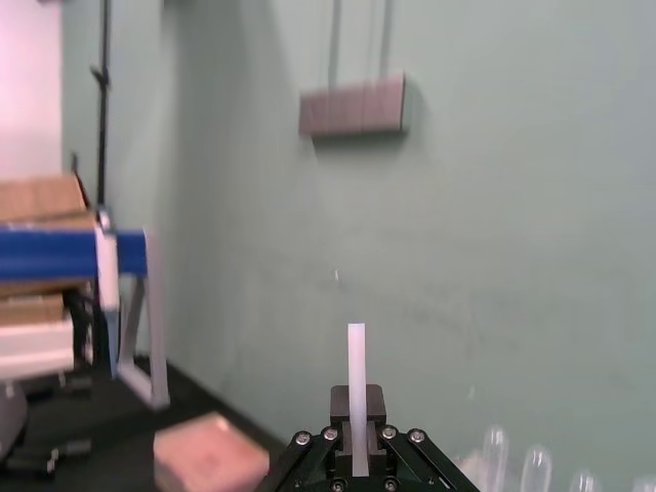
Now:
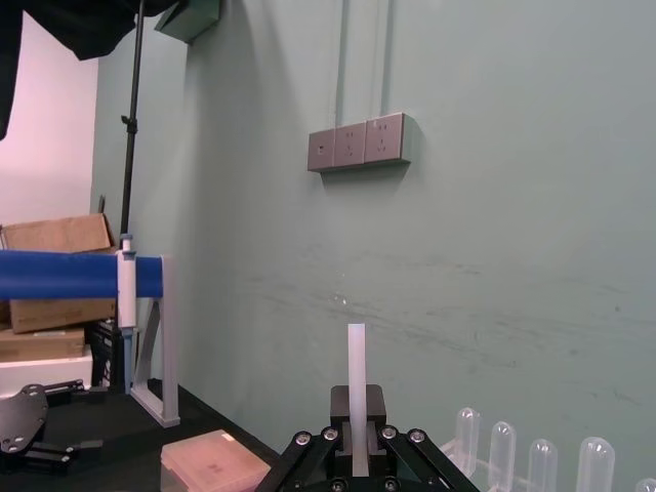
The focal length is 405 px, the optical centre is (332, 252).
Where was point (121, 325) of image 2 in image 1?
[103, 306]
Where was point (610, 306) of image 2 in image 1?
[617, 291]
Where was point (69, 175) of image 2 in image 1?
[36, 131]
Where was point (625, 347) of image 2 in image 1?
[630, 333]
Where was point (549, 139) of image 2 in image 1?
[564, 112]
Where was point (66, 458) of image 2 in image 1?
[51, 467]
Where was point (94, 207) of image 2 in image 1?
[66, 163]
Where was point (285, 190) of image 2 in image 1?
[274, 155]
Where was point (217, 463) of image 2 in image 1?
[214, 455]
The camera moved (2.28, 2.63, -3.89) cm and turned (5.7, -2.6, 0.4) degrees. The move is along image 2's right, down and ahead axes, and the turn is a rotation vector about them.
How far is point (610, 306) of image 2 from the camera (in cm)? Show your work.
Match in image 1: (617, 291)
Lens distortion: small
With the camera's turn undone = (617, 291) rotated by (-5.7, 2.6, -0.4) degrees = (650, 332)
Shift in x = 650 − 610 = 40 px
Pixels from centre = 650 − 332 = 318 px
Depth = (focal length × move right − pixels from centre × move ahead) / shift = (405 × 2.28 − 318 × (-3.89)) / 40 = (923.4 − (-1237.02)) / 40 = 2160.42 / 40 = 54.0 cm
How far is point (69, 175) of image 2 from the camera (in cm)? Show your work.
Match in image 1: (36, 131)
Lens distortion: small
With the camera's turn undone = (36, 131) rotated by (-5.7, 2.6, -0.4) degrees = (69, 179)
Shift in y = 179 − 175 = 4 px, too small to triangulate
Estimated depth ≈ 240.8 cm
